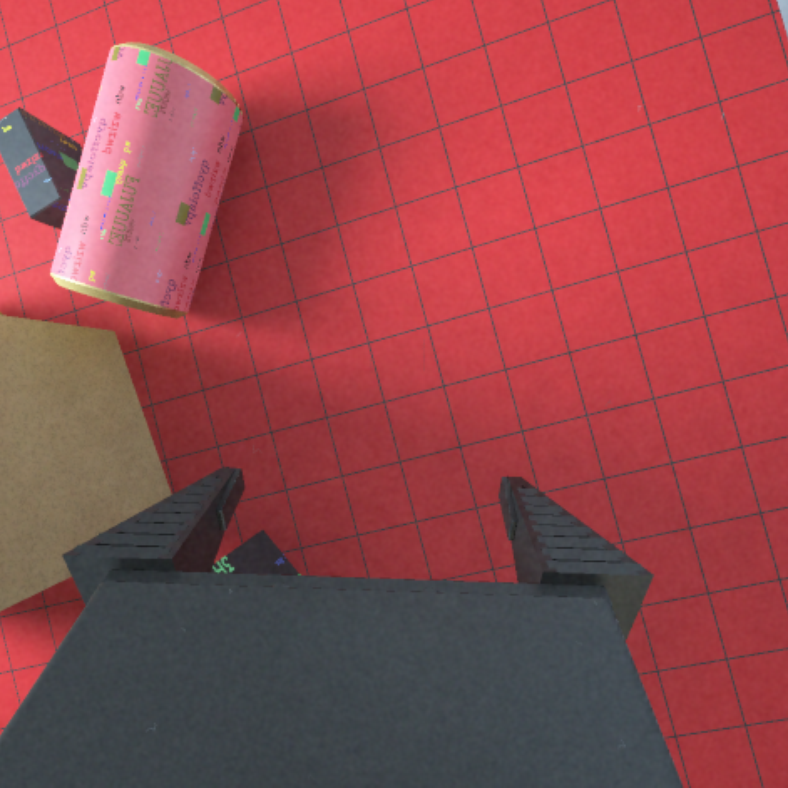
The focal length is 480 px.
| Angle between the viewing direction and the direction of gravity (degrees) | 9 |
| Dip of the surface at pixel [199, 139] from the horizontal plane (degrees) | 64 |
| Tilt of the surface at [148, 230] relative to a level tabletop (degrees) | 44 |
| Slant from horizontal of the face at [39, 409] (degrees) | 90 |
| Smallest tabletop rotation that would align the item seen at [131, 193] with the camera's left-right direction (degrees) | 73 |
